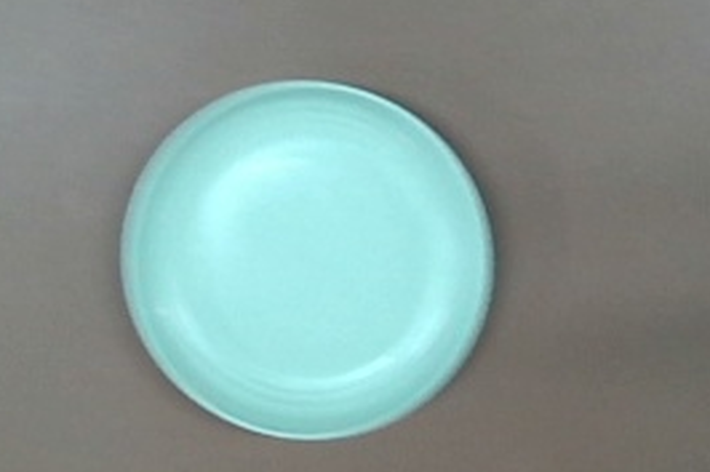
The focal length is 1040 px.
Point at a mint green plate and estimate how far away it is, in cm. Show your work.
Pixel: (308, 262)
Endpoints: (121, 260), (495, 260)
Apparent span = 495 - 121 = 374 px
Physical span: about 20.5 cm
Distance from the camera = focal length * physical span / apparent span = 1040 * 20.5 / 374 = 57.0 cm
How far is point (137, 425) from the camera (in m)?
0.613
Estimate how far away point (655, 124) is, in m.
0.581
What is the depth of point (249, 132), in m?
0.574
